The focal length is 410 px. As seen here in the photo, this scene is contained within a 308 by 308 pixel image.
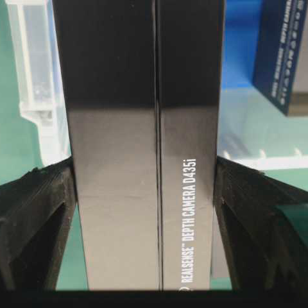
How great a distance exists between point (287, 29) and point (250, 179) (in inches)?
10.58

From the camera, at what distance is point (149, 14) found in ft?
0.422

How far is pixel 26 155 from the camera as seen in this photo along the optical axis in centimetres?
46.7

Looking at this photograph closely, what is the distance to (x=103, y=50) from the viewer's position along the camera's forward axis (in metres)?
0.132

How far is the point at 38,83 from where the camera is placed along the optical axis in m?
0.272

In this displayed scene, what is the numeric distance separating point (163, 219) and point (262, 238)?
0.056 metres

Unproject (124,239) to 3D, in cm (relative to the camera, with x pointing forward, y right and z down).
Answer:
(16.2, -1.2, 3.4)

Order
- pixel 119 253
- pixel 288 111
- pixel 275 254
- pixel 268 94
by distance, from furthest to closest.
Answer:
pixel 268 94 > pixel 288 111 > pixel 119 253 > pixel 275 254

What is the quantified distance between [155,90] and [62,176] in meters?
0.044

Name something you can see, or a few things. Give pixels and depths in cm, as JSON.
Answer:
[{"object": "box", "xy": [133, 97], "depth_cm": 13.9}]

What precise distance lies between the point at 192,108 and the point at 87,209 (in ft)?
0.182

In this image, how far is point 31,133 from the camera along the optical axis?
45.5cm

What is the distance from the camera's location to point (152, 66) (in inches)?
5.32

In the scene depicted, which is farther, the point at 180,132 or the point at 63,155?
the point at 63,155

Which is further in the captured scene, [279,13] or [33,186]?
[279,13]

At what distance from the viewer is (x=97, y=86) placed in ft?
0.448

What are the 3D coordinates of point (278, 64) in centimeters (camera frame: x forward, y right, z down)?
(37.7, 11.4, -8.2)

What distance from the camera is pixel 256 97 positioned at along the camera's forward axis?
432mm
